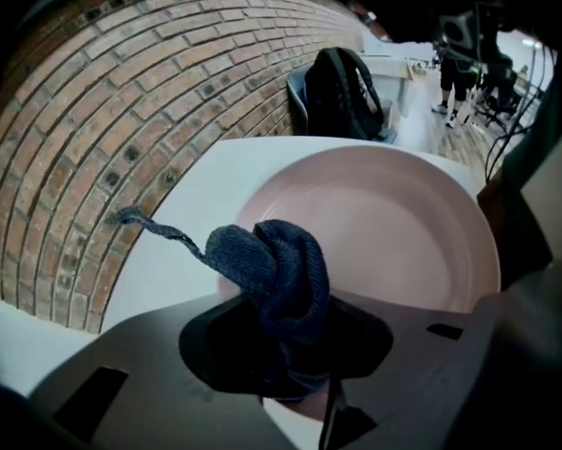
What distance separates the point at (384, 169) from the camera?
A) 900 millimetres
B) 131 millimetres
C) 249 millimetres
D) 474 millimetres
B) 131 millimetres
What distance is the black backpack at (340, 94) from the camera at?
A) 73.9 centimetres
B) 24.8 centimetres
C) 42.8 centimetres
C) 42.8 centimetres
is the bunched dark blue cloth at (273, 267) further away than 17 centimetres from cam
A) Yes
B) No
B) No
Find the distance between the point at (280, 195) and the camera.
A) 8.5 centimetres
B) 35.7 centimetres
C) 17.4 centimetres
C) 17.4 centimetres
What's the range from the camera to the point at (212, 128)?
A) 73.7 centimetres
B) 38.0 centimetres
B) 38.0 centimetres
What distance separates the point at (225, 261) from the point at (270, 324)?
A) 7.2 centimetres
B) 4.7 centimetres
B) 4.7 centimetres
